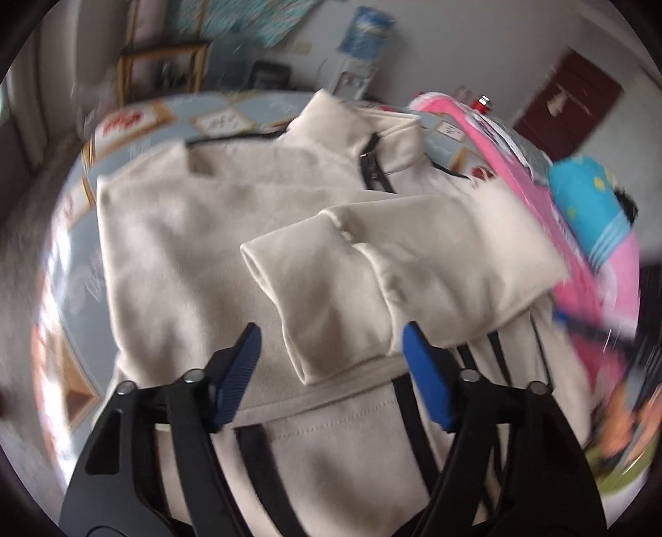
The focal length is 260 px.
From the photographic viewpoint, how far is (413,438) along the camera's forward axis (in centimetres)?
14.0

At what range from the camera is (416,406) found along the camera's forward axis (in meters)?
0.15

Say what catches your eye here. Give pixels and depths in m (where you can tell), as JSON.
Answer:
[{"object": "zipped collar", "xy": [372, 136], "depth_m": 0.262}, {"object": "wooden chair", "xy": [165, 49]}, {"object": "cuff", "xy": [290, 264], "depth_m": 0.153}, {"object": "dark red door", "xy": [567, 108]}, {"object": "water dispenser", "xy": [360, 50]}, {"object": "round table", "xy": [137, 120], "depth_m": 0.211}]

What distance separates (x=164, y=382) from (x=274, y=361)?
0.211 ft

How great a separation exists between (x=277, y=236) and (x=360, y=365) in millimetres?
99

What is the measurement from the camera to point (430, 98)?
1.950 ft

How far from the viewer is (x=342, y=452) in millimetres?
123

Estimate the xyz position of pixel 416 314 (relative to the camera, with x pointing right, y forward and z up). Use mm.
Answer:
(58, 168, -36)

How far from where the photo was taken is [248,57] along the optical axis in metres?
1.07

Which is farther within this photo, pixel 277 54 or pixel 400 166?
pixel 277 54

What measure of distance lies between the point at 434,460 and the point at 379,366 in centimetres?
9.1

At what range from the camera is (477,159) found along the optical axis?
42.2 cm

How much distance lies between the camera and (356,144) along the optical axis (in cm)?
26.0

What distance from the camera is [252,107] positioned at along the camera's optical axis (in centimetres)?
29.2

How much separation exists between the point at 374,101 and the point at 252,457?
2.17 metres

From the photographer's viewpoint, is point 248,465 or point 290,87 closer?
point 248,465

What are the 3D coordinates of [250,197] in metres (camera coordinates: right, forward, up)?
(-0.068, 0.197, 0.055)

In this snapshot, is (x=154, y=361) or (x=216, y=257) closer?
(x=154, y=361)
